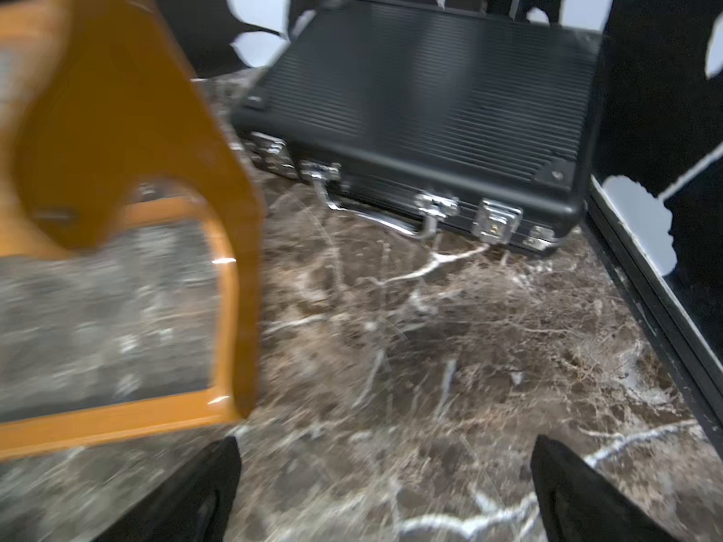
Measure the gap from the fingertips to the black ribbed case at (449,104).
24.6 cm
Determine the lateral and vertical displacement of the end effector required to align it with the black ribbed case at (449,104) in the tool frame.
right by 5.4 cm, then up by 9.5 cm
